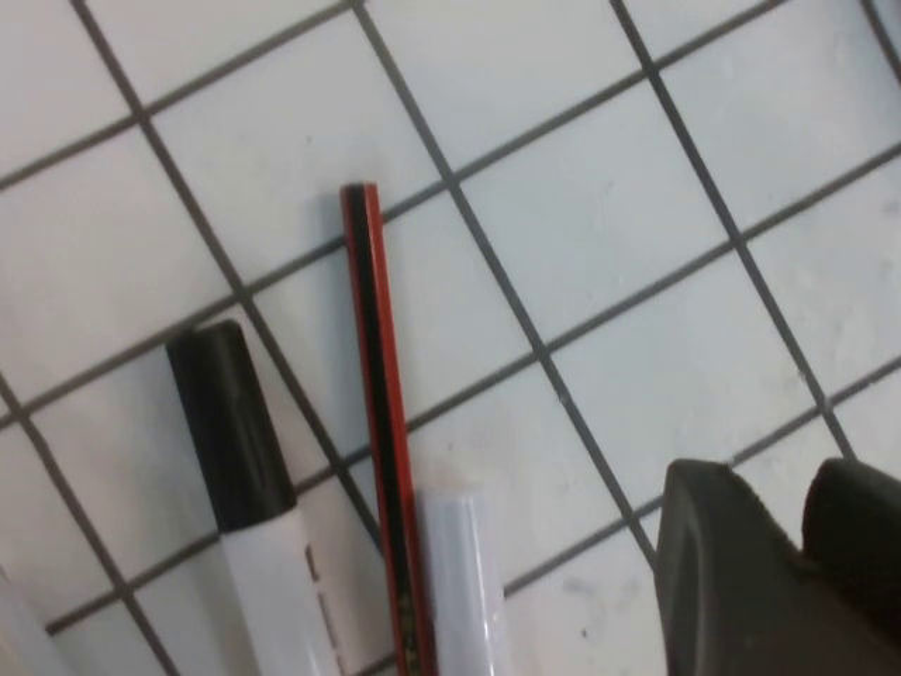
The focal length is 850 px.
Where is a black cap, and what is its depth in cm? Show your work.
Location: (232, 433)
Edge pixels: (199, 331), (260, 521)
Apparent size = √((260 − 199)² + (521 − 331)²) = 200 px
Actual size ≈ 3.7 cm
Depth = focal length × actual size ÷ apparent size = 850 × 3.7 ÷ 200 = 15.7 cm
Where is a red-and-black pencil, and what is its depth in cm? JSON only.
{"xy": [358, 197], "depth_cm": 16.6}
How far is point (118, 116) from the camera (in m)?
0.168
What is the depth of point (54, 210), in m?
0.167
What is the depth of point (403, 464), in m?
0.168
